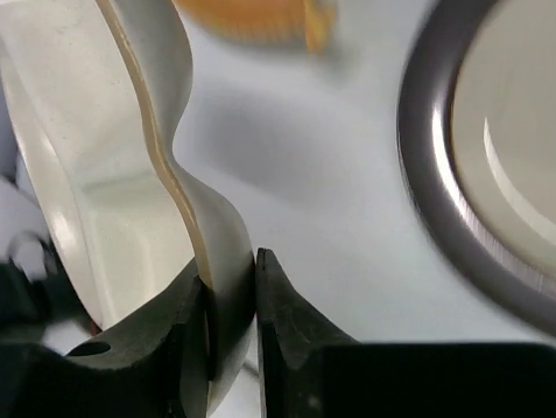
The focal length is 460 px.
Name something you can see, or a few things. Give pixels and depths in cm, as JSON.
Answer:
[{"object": "brown-rimmed plate", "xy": [529, 150], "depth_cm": 23.8}]

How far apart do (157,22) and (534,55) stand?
0.197 metres

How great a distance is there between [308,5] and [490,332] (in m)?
0.212

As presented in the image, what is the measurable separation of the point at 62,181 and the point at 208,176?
212 mm

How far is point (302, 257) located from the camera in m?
0.345

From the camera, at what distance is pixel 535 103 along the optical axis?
23.4 centimetres

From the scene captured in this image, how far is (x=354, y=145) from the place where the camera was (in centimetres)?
30.8

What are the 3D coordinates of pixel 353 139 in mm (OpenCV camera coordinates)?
(50, -46, 308)

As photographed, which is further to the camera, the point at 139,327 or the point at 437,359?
the point at 139,327

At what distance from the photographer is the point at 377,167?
0.300 metres

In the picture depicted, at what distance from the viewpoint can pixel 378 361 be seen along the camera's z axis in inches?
1.31

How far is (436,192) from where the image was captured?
258mm

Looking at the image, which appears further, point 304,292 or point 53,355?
point 304,292

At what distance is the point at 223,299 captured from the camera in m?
0.118

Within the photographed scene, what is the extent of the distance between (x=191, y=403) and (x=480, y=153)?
217 millimetres

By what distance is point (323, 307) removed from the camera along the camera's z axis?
0.338m

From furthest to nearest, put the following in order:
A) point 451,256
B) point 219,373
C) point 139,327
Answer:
1. point 451,256
2. point 219,373
3. point 139,327

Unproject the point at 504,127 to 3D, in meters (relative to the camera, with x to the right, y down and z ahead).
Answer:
(0.117, -0.042, 0.244)
